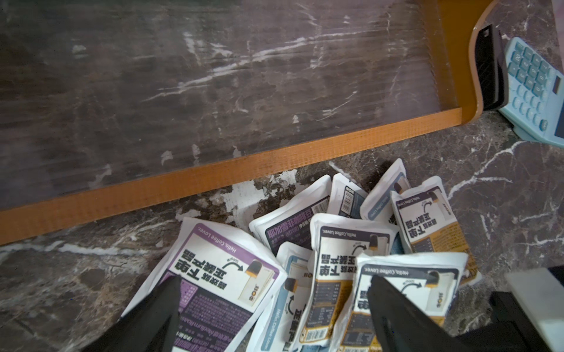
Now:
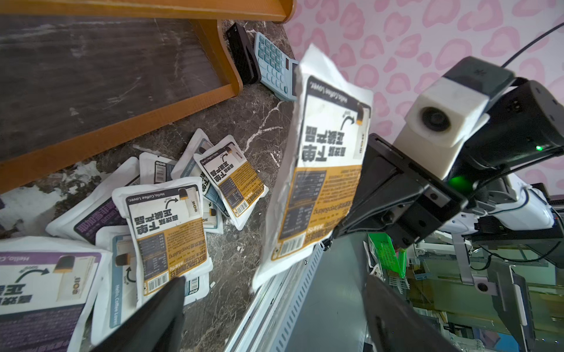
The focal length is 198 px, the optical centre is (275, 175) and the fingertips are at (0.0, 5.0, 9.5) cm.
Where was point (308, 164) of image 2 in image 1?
out of view
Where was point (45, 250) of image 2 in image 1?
[246, 248]
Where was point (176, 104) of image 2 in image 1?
[389, 126]
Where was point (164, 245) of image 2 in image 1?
[336, 298]
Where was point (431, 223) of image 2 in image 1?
out of view
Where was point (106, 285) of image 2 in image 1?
[271, 305]
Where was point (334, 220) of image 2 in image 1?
out of view
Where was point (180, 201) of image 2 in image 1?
[368, 251]
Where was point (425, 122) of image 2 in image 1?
out of view
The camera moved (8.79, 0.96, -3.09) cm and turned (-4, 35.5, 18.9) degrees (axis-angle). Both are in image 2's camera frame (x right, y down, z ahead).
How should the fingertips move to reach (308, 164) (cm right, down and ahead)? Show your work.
In image 1: out of view, so can't triangulate
Depth ≈ 9.6 cm
Right of the camera = (x - centre x) * depth / focal length = (308 - 275) * 9.6 / 198 = 1.6 cm
Down from the camera = (y - centre y) * depth / focal length = (164 - 175) * 9.6 / 198 = -0.5 cm
From the fingertips = (right, down, depth) - fingertips = (1.6, -0.5, 9.6) - (0.0, 5.0, 9.5) = (1.6, -5.5, 0.1) cm
Is that point where the fingertips would close? no
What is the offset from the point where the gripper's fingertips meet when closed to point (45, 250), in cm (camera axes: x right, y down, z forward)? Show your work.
In image 1: (246, 248)
Lens distortion: small
Corrected for the turn = (246, 248) rotated by (4, -35.5, -18.9) degrees = (128, 283)
Shift in x = 128 - 45 = 83 px
Pixels from centre = 128 - 275 = -147 px
Depth = (focal length * move right - pixels from centre * move ahead) / shift = (198 * 8.79 - (-147) * (-3.09)) / 83 = (1740.42 - 454.23) / 83 = 1286.19 / 83 = 15.5 cm
Right of the camera ≈ -18.1 cm
Down from the camera ≈ 5.5 cm
From the fingertips = (right, down, depth) - fingertips = (-18.1, 5.5, 15.5) - (0.0, 5.0, 9.5) = (-18.1, 0.5, 6.0) cm
Is that point where the fingertips would close? no
